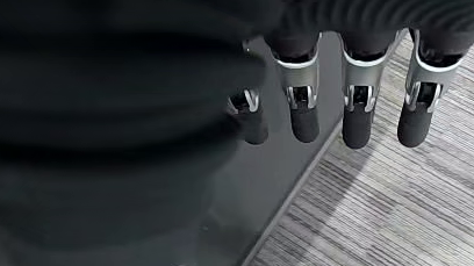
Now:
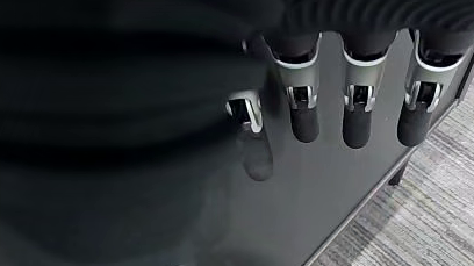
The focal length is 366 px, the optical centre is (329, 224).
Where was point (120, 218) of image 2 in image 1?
on the gripper
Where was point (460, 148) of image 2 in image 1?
hidden
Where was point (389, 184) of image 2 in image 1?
hidden
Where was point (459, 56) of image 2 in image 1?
on the gripper
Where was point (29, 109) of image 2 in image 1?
on the gripper
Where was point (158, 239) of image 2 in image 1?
on the gripper
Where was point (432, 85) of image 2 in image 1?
on the gripper
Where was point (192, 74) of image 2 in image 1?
on the gripper
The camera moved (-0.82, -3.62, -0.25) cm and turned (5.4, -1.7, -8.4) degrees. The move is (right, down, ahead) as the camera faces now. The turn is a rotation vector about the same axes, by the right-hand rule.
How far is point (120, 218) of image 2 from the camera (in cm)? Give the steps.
Same point in image 1: it moves with the camera, so can't triangulate
Depth ≈ 6.1 cm
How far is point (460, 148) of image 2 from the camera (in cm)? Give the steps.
Same point in image 1: hidden, so can't triangulate
Depth ≈ 69.3 cm
